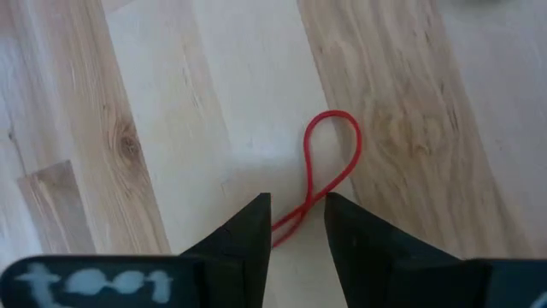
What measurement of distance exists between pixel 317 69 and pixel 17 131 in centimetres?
16.0

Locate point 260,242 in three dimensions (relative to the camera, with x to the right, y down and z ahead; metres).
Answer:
(-0.004, 0.023, 0.074)

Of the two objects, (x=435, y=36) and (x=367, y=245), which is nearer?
(x=367, y=245)

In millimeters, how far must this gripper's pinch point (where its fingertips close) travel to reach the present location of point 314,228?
11

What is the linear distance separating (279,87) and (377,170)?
0.050m

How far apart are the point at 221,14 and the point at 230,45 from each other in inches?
0.55

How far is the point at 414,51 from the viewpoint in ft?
0.321

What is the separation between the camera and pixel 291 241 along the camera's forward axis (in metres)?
0.113

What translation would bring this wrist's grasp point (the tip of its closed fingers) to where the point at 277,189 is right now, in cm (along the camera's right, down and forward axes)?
(-0.9, -0.6, 0.4)

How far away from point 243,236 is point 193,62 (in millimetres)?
83

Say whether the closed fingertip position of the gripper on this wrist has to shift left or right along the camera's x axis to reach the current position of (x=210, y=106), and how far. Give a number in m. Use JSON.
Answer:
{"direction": "left", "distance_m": 0.038}

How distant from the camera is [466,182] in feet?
0.316

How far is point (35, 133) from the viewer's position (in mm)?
144

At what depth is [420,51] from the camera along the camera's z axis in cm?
9.8

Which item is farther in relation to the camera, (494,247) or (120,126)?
(120,126)

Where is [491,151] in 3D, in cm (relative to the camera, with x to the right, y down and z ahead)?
(7.4, -0.2, 9.4)

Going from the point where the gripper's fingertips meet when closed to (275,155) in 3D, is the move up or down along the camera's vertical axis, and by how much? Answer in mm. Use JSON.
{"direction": "up", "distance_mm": 20}

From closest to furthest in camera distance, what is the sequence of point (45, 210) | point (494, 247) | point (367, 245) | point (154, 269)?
1. point (154, 269)
2. point (367, 245)
3. point (494, 247)
4. point (45, 210)

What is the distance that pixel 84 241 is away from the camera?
14.0 cm

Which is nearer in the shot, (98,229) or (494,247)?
(494,247)

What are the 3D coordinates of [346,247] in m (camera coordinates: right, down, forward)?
(0.021, 0.027, 0.083)

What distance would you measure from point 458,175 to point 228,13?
108mm

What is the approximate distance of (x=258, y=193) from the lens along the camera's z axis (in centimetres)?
11.5

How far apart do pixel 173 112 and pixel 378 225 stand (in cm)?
9.6

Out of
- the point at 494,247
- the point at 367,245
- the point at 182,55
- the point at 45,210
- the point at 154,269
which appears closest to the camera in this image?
the point at 154,269

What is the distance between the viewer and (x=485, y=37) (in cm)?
9.2

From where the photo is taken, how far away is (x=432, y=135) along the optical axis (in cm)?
9.8
